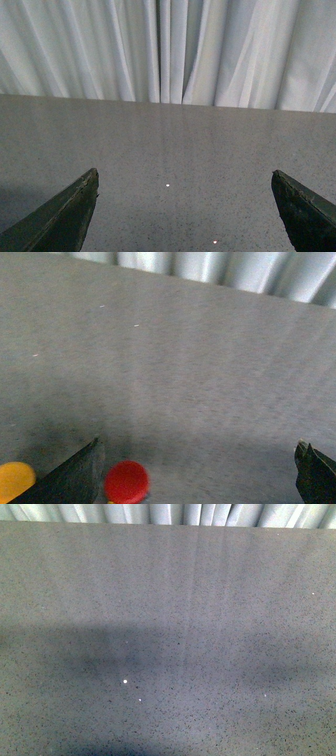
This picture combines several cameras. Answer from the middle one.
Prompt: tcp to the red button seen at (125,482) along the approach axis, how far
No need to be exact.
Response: 0.06 m

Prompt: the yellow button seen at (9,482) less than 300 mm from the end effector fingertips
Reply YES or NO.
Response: YES

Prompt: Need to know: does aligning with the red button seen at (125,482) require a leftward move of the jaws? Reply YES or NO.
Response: YES

